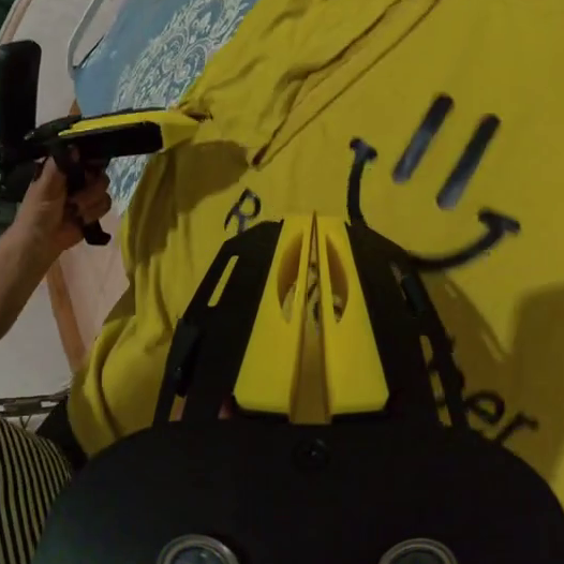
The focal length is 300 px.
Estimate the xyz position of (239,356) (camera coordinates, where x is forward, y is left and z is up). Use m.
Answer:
(0.073, 0.010, -0.018)

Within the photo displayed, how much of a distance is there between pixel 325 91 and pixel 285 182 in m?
0.098

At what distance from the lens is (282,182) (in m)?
0.283

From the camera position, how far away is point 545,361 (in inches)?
6.23

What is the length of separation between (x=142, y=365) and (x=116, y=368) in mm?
48

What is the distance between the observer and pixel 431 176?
0.653 feet

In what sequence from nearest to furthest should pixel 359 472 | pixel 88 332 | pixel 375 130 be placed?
pixel 359 472 → pixel 375 130 → pixel 88 332

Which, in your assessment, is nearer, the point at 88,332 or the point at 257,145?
the point at 257,145

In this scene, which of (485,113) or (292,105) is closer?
(485,113)

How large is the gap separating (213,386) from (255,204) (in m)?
0.255

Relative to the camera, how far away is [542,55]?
0.434 feet

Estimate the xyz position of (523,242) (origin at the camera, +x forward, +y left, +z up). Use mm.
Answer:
(164, -165, 20)

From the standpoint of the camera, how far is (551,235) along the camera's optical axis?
0.498 feet

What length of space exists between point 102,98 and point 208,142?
569mm

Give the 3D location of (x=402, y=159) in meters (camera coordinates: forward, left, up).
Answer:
(0.211, -0.095, 0.095)

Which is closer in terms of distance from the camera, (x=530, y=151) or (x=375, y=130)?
(x=530, y=151)

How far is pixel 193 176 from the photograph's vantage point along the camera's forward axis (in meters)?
0.356

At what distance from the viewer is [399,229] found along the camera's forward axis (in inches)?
8.54

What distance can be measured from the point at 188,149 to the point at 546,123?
39.1 centimetres

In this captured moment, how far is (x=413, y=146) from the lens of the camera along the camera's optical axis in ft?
0.673

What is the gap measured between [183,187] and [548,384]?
0.424 meters

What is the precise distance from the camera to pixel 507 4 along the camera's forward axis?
0.449ft

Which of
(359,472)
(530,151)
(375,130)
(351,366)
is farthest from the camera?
(375,130)
